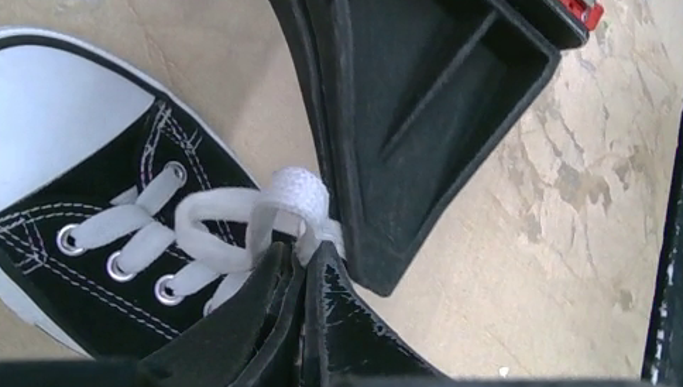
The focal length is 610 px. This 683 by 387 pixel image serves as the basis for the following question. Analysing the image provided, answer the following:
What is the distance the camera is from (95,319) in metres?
0.188

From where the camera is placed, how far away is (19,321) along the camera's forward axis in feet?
0.680

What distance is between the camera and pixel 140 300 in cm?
18.9

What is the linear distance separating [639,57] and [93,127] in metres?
0.388

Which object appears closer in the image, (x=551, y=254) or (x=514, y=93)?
(x=514, y=93)

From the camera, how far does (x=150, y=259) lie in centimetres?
18.7

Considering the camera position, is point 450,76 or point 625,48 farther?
point 625,48

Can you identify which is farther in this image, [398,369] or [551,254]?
[551,254]

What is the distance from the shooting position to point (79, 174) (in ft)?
0.627

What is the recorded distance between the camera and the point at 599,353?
0.345m

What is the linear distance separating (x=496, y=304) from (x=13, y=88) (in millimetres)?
240

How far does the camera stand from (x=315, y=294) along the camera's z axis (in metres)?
0.106

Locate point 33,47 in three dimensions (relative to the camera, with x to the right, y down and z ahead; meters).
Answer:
(-0.100, -0.047, 0.192)

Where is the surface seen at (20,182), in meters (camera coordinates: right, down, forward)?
(-0.097, -0.003, 0.181)

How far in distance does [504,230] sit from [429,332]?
75 millimetres

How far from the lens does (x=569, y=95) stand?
0.383 metres

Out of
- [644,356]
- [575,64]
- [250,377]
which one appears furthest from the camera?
[575,64]

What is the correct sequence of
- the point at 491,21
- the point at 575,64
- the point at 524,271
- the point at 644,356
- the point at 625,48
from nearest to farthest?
the point at 491,21 < the point at 524,271 < the point at 644,356 < the point at 575,64 < the point at 625,48

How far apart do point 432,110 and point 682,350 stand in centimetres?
30.7

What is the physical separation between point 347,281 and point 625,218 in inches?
12.76

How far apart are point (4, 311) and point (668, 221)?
1.291ft

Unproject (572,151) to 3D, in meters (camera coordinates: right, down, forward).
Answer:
(0.142, -0.026, 0.373)

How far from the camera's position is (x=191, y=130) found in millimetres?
221
